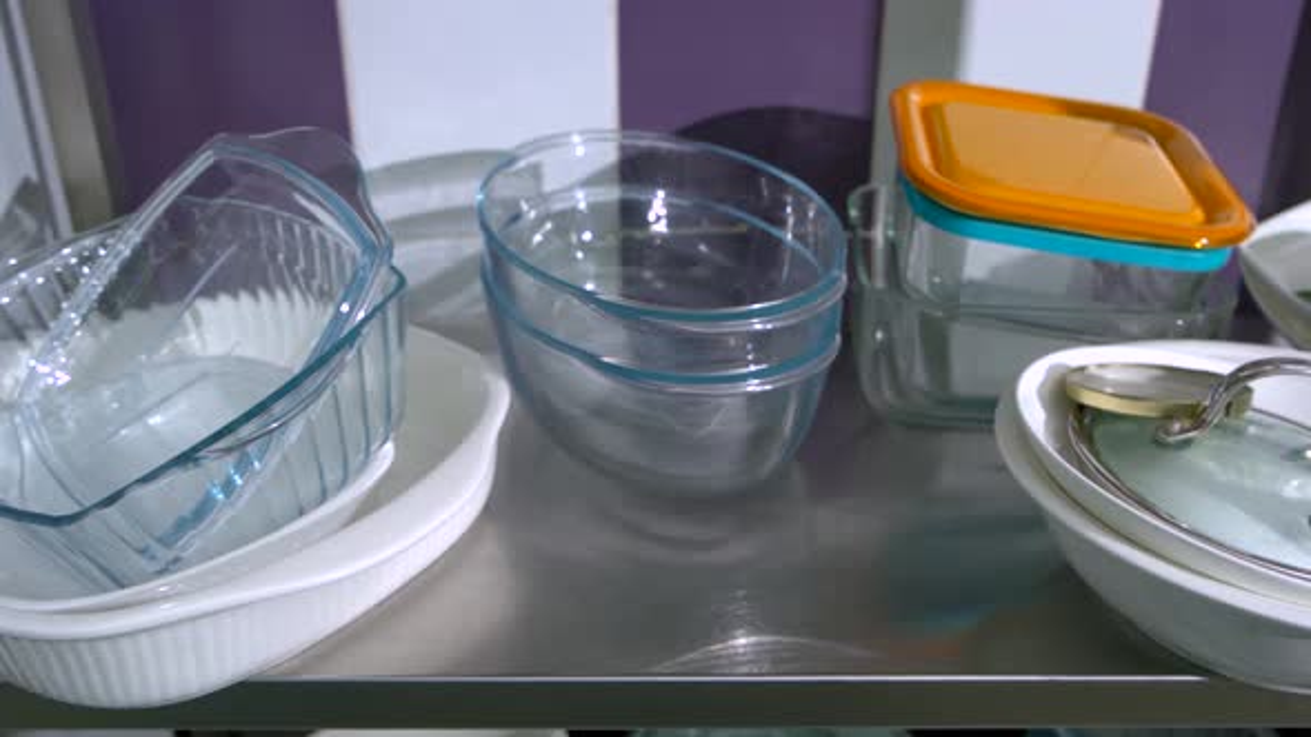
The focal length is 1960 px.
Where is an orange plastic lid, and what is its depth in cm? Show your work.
Pixel: (1065, 167)
Edge pixels: (896, 123), (1247, 211)
Size in pixels = √((1247 - 896)² + (211 - 123)²) = 362 px
True size ≈ 19.7 cm
Depth = focal length × true size / size in pixels = 1960 × 19.7 / 362 = 106.7 cm
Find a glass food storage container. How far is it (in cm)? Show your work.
Pixel: (1032, 243)
Edge pixels: (858, 296), (1227, 180)
Size in pixels = √((1227 - 858)² + (296 - 180)²) = 387 px
True size ≈ 21.4 cm
Depth = focal length × true size / size in pixels = 1960 × 21.4 / 387 = 108.4 cm
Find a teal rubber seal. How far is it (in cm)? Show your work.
Pixel: (1063, 238)
Edge pixels: (912, 207), (1218, 269)
Size in pixels = √((1218 - 912)² + (269 - 207)²) = 312 px
True size ≈ 16.2 cm
Depth = focal length × true size / size in pixels = 1960 × 16.2 / 312 = 101.8 cm
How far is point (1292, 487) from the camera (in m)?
0.933
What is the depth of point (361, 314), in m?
0.934
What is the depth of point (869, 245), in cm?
117.5
